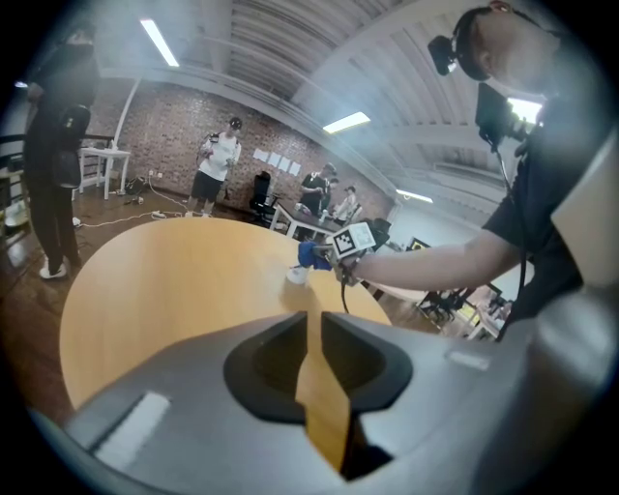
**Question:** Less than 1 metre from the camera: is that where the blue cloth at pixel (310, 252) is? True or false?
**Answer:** True.

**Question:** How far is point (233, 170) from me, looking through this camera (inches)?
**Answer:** Approx. 107.7 inches.

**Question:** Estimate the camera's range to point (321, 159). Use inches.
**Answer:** Approx. 133.5 inches.

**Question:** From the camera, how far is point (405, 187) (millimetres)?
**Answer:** Approx. 4262 millimetres.

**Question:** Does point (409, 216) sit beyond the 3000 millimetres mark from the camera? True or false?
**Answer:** True.

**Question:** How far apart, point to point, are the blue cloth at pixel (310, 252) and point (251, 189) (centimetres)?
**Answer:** Approx. 316.6 centimetres.

